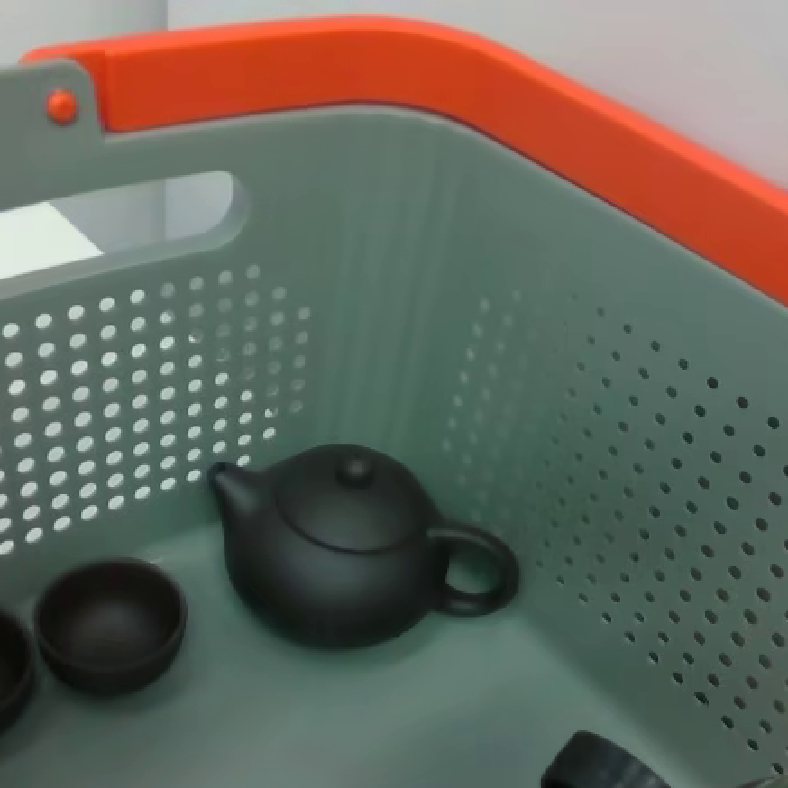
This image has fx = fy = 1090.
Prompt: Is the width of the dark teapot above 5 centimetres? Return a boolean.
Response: True

